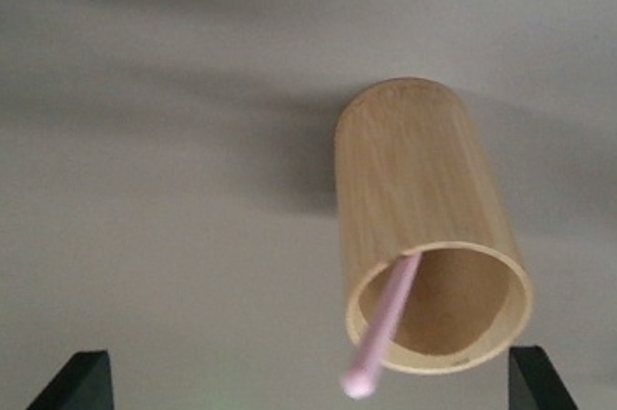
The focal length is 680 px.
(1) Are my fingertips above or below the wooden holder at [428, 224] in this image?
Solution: Below.
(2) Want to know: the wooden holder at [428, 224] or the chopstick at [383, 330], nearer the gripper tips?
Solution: The chopstick.
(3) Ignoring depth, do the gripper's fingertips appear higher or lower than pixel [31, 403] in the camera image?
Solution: Higher.
